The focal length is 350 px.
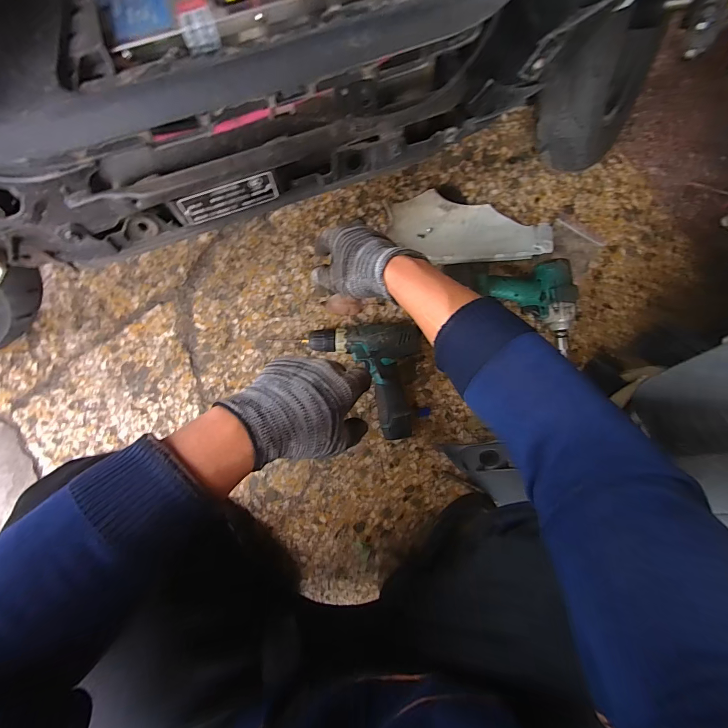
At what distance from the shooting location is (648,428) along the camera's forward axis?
59.3cm

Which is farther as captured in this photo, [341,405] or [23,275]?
[23,275]

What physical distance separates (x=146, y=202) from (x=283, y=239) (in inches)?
11.42

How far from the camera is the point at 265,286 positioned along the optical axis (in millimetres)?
629

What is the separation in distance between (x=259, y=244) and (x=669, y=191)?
2.626ft

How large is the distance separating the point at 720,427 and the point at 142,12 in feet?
2.940

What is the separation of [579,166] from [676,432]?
1.514 ft

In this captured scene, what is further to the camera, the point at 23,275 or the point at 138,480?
the point at 23,275

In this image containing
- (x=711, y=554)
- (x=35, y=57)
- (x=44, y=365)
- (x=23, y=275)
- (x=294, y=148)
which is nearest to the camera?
(x=711, y=554)

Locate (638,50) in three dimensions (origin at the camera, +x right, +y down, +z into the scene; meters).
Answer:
(0.440, -0.503, 0.556)

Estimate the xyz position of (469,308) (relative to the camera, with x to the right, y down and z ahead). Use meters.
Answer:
(0.089, -0.047, 0.295)

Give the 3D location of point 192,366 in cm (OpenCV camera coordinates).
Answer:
(-30.7, 0.5, 61.7)

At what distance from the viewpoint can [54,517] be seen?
20.3 centimetres

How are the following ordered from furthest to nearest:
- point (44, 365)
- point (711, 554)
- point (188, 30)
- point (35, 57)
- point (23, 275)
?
point (44, 365) → point (23, 275) → point (188, 30) → point (35, 57) → point (711, 554)

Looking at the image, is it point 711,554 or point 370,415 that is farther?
point 370,415

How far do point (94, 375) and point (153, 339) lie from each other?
0.386 ft

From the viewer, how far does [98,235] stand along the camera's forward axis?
380 millimetres

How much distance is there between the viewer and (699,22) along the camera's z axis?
42.6 centimetres

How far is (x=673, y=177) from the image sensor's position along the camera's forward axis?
68.3cm

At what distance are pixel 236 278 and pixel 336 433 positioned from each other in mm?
453

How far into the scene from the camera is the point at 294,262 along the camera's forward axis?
24.98 inches

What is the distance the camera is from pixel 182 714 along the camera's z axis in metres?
0.282

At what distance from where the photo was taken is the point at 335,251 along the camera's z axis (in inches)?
14.55
